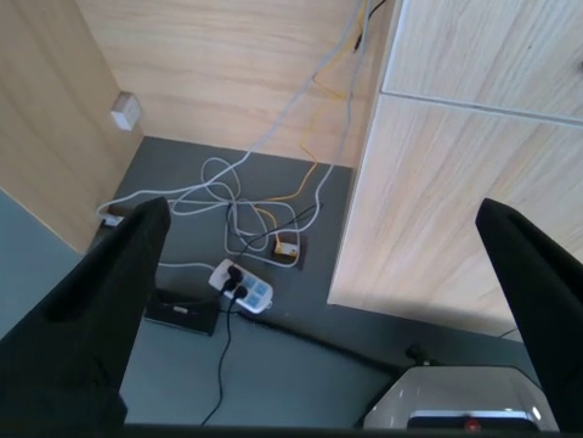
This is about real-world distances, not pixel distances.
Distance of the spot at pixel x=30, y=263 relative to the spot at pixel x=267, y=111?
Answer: 75.9 cm.
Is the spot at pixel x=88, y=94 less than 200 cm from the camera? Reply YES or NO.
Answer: YES.
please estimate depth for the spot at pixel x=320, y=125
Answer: 110.0 cm.
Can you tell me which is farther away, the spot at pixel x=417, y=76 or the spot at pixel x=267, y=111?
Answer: The spot at pixel x=267, y=111.
